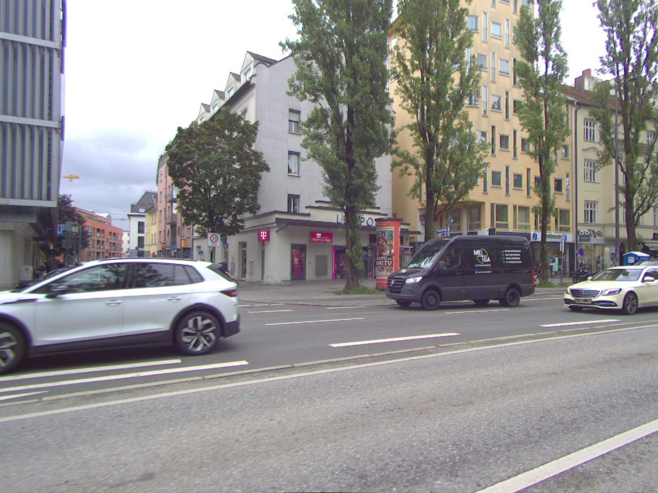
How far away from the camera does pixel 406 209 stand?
39.6 metres

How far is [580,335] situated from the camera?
756 cm

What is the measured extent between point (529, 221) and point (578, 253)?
6.75 metres

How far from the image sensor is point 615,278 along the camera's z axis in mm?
13624

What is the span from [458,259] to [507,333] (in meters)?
7.24

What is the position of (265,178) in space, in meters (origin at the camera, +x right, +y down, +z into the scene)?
(-4.95, -5.01, 31.10)

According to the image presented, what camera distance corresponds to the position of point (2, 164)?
2050 centimetres

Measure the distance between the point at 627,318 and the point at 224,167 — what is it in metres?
20.3

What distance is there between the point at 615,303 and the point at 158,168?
63328 millimetres

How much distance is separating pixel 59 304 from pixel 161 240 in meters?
55.6

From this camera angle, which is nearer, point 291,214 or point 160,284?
point 160,284

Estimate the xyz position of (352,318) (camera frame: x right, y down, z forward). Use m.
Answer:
(0.62, 1.88, 11.00)

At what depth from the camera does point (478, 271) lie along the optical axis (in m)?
14.8

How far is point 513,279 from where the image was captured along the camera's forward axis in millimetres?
15635

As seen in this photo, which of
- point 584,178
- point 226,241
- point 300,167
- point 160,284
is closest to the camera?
point 160,284

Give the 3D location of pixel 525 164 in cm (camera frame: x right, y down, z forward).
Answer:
(1709, -691, 3546)

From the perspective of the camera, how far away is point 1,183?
2043 cm

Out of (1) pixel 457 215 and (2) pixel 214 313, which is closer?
(2) pixel 214 313

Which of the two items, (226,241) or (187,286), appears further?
(226,241)

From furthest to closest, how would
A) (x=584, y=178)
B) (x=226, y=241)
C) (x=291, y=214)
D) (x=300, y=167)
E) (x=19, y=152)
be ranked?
(x=584, y=178), (x=226, y=241), (x=300, y=167), (x=291, y=214), (x=19, y=152)

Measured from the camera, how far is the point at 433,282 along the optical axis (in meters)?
14.2

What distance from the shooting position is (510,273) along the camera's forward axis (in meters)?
15.4

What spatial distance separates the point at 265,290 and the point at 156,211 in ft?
205
